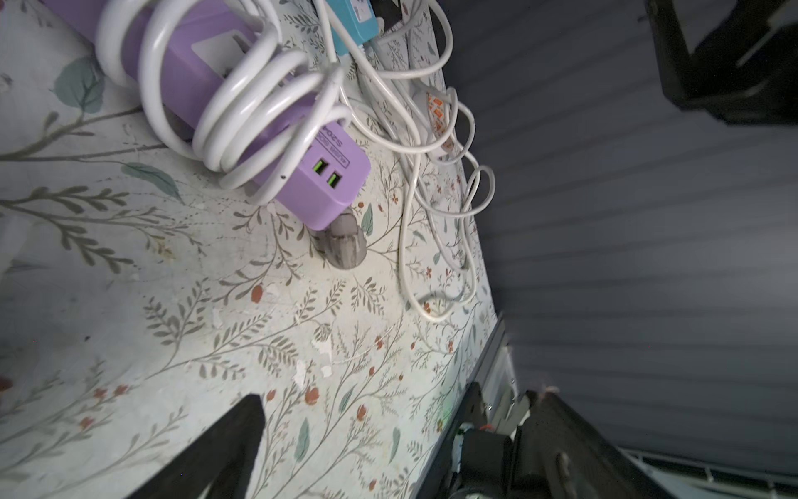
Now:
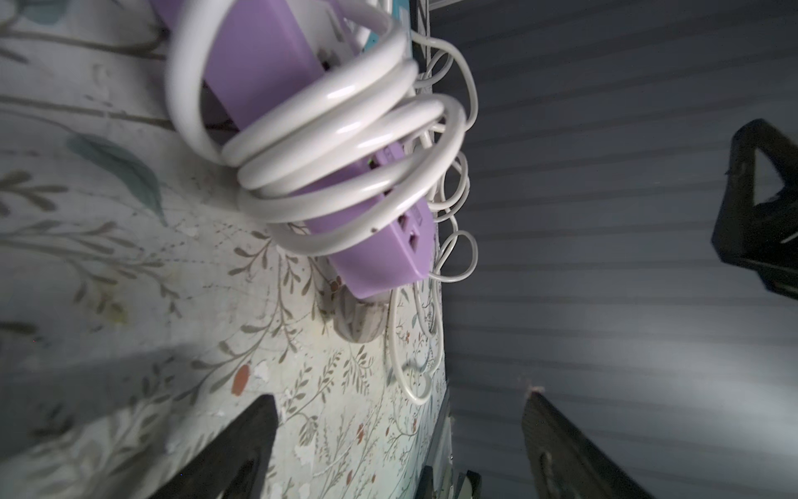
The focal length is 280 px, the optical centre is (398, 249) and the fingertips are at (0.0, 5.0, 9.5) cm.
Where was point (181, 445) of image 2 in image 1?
[223, 325]
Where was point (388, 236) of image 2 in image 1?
[305, 180]
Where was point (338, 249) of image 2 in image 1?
[270, 197]
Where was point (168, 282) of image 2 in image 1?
[194, 236]
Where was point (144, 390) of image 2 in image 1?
[194, 294]
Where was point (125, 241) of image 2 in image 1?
[163, 216]
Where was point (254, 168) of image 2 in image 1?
[207, 158]
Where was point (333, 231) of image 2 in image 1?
[263, 185]
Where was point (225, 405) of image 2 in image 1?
[249, 308]
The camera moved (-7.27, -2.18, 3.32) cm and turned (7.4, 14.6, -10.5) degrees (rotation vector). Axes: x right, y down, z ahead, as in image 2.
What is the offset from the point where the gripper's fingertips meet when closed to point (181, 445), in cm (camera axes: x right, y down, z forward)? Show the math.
In image 1: (223, 325)
Lens distortion: small
Without the rotation = (223, 325) rotated by (-7.4, -14.6, 10.5) degrees = (71, 338)
Disparity in x = 71 − 181 = -110 px
Pixels from centre = 71 − 398 = -327 px
Depth = (focal length × move right − pixels from centre × move ahead) ÷ disparity = (280 × (-7.27) − (-327) × 3.32) ÷ (-110) = (-2035.6 − (-1085.64)) ÷ (-110) = -949.96 ÷ (-110) = 8.6 cm
Right of the camera ≈ -6.7 cm
Down from the camera ≈ 5.7 cm
Offset = (right, down, depth) − fingertips = (-6.7, 5.7, 8.6) − (0.0, 5.0, 9.5) = (-6.7, 0.7, -0.9) cm
Between the fingers? no
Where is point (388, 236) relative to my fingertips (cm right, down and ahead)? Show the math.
In image 1: (305, 180)
Lens distortion: small
Without the rotation = (305, 180) rotated by (-7.4, -14.6, 10.5) degrees = (234, 187)
Disparity in x = 234 − 388 = -154 px
Pixels from centre = 234 − 398 = -164 px
Depth = (focal length × move right − pixels from centre × move ahead) ÷ disparity = (280 × (-7.27) − (-164) × 3.32) ÷ (-154) = (-2035.6 − (-544.48)) ÷ (-154) = -1491.12 ÷ (-154) = 9.7 cm
Right of the camera = (x − centre x) × depth ÷ focal length = (388 − 398) × 9.7 ÷ 280 = -0.3 cm
Down from the camera = (y − centre y) × depth ÷ focal length = (236 − 249) × 9.7 ÷ 280 = -0.5 cm
Offset = (right, down, depth) − fingertips = (-0.3, -0.5, 9.7) − (0.0, 5.0, 9.5) = (-0.3, -5.5, 0.2) cm
Between the fingers? no
